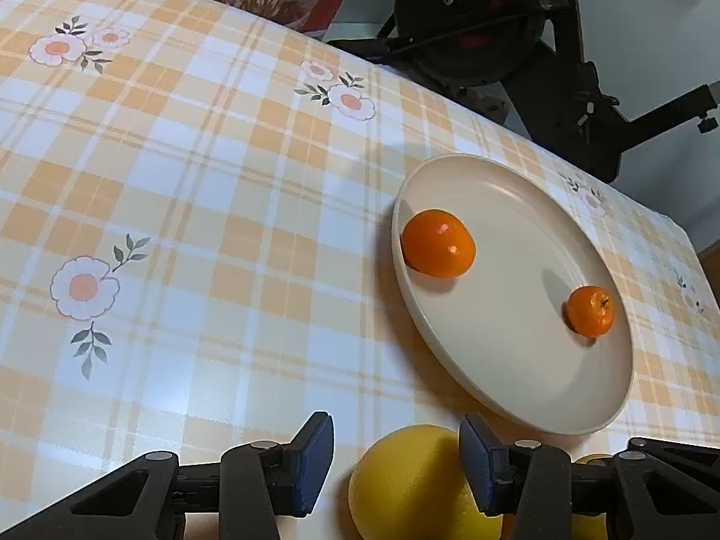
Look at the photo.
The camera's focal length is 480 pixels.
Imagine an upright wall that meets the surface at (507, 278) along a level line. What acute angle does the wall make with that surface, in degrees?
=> 87 deg.
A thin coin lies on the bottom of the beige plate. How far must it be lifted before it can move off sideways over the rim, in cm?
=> 2.1cm.
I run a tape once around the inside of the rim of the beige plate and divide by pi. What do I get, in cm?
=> 18.4cm.
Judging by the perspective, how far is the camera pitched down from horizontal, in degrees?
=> 47 deg.
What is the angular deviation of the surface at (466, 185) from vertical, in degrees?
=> 56 deg.
